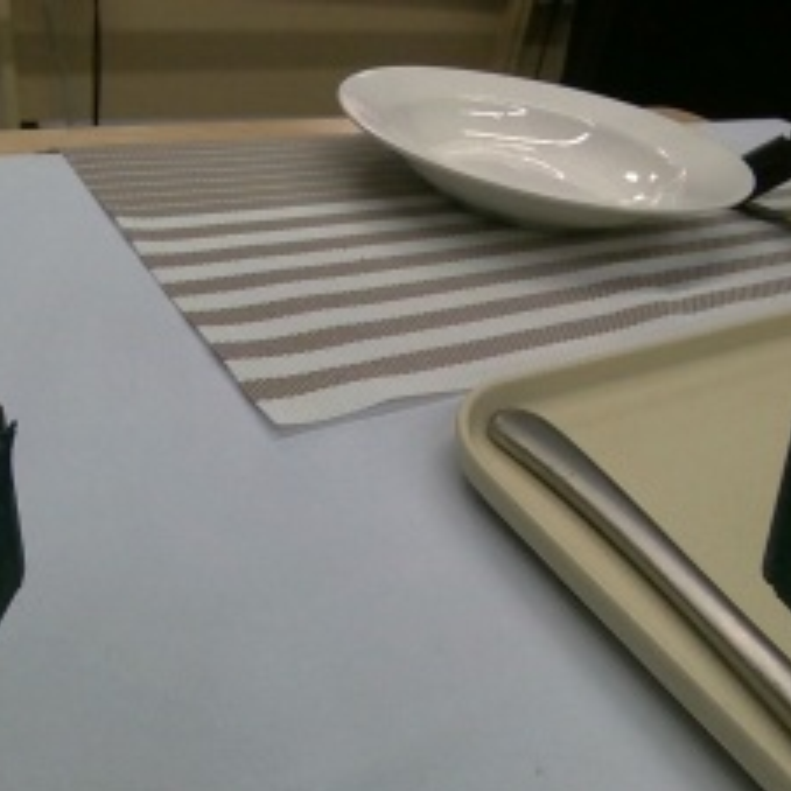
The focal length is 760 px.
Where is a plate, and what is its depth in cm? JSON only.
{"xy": [561, 159], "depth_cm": 44.4}
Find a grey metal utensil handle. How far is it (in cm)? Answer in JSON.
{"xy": [530, 439], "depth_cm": 22.0}
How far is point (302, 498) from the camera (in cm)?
20.1
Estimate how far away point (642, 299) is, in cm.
32.6
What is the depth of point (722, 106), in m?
1.282
